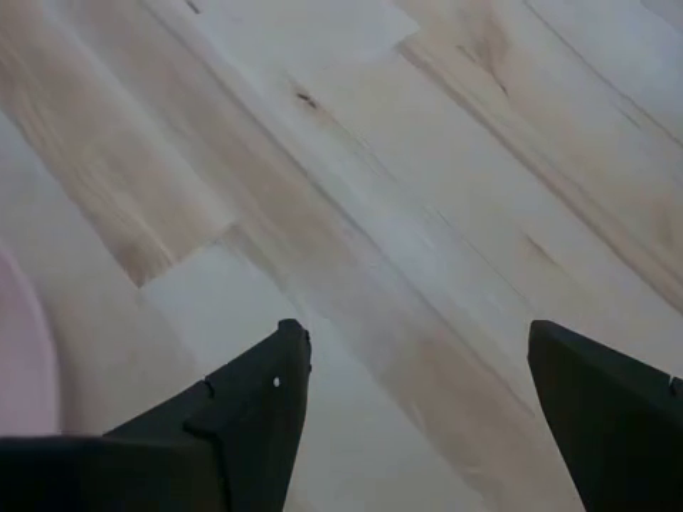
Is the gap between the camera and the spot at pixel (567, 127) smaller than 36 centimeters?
Yes.
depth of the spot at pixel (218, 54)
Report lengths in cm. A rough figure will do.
22
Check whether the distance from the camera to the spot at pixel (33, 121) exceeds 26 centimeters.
No.
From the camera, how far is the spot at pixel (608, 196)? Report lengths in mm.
195
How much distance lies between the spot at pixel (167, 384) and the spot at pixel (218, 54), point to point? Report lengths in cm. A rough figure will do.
15
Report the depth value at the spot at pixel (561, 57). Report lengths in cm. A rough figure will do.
22
